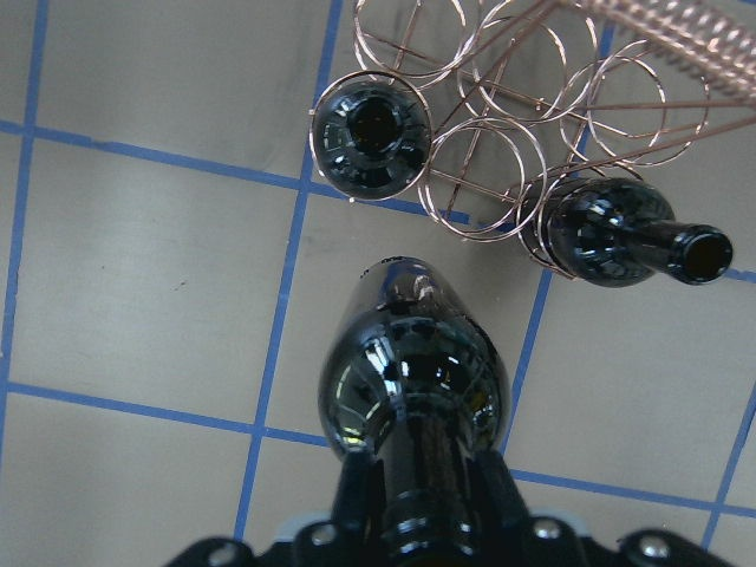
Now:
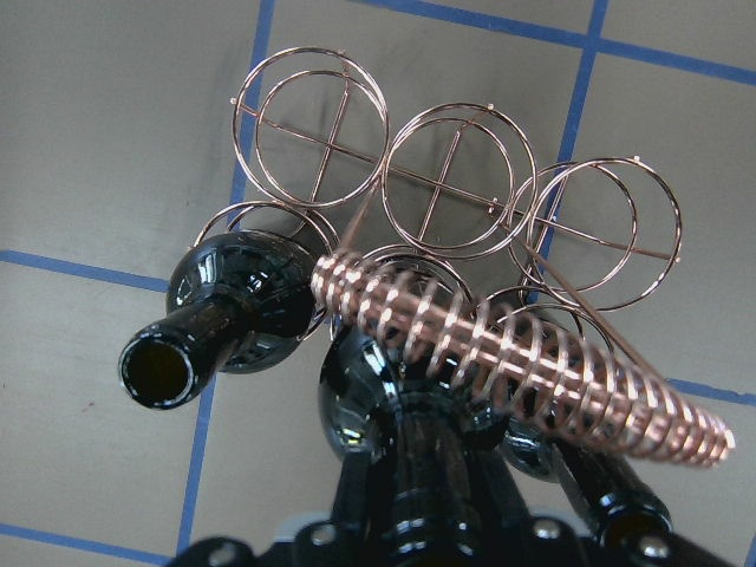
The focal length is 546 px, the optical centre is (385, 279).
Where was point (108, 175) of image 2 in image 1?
[205, 74]
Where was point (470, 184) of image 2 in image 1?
[520, 88]
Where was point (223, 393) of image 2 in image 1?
[303, 271]
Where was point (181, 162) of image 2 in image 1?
[271, 63]
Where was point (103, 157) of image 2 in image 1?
[201, 57]
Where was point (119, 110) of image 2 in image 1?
[217, 15]
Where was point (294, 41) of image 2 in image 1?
out of view
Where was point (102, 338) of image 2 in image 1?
[195, 222]
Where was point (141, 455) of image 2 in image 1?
[226, 330]
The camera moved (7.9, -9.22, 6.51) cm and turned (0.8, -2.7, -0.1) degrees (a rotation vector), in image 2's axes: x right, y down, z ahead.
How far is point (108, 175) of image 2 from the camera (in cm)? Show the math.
Match in image 1: (205, 74)
Lens distortion: small
With the camera's turn undone = (205, 74) rotated by (-0.8, 2.7, 0.1) degrees = (234, 85)
Shift in x = 234 - 108 = 126 px
Pixels from centre = 234 - 385 = -151 px
Depth = (focal length · move right - pixels from centre · move ahead) / shift = (546 · 7.9 - (-151) · 6.51) / 126 = (4313.4 - (-983.01)) / 126 = 5296.41 / 126 = 42.0 cm
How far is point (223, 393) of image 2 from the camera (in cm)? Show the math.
Match in image 1: (303, 271)
Lens distortion: small
With the camera's turn undone = (303, 271) rotated by (-0.8, 2.7, 0.1) degrees = (329, 279)
Shift in y = 279 - 393 = -114 px
Pixels from centre = 279 - 279 = 0 px
Depth = (focal length · move down - pixels from centre · move ahead) / shift = (546 · (-9.22) - 0 · 6.51) / (-114) = (-5034.12 - 0) / (-114) = -5034.12 / (-114) = 44.2 cm
